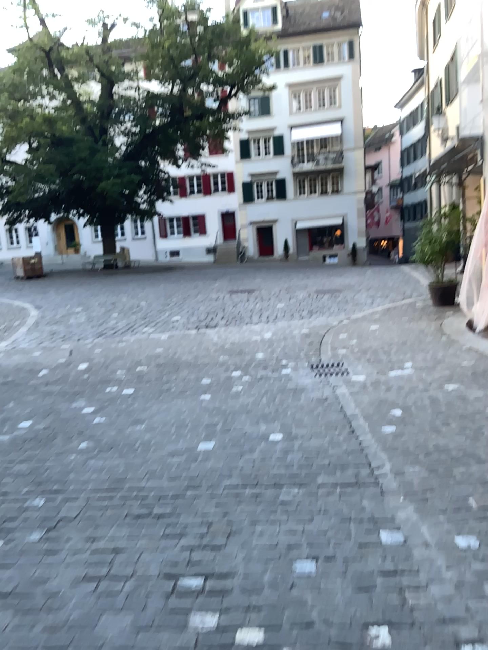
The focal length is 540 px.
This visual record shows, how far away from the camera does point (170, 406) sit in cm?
452

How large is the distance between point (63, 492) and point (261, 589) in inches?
55.4

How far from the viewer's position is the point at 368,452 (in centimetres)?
334

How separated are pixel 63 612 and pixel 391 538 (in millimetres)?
1374

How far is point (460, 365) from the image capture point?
4805 millimetres

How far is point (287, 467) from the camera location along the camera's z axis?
3.20 meters

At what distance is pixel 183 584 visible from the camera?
213 centimetres

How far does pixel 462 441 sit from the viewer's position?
3297mm

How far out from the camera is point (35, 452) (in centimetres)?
360

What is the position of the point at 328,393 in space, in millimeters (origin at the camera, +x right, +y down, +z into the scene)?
(729, 650, 4645)

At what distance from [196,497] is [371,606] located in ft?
3.79

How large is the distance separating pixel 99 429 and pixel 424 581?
261 centimetres

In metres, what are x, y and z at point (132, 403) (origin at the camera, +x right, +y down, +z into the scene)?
(-0.94, 0.73, 4.61)

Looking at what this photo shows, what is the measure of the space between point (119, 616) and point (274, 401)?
2.70 meters

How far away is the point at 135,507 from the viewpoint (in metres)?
2.78

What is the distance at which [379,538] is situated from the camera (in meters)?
2.39

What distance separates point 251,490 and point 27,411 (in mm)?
2400

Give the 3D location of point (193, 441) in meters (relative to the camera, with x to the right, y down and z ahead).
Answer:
(-0.34, 0.84, 3.68)
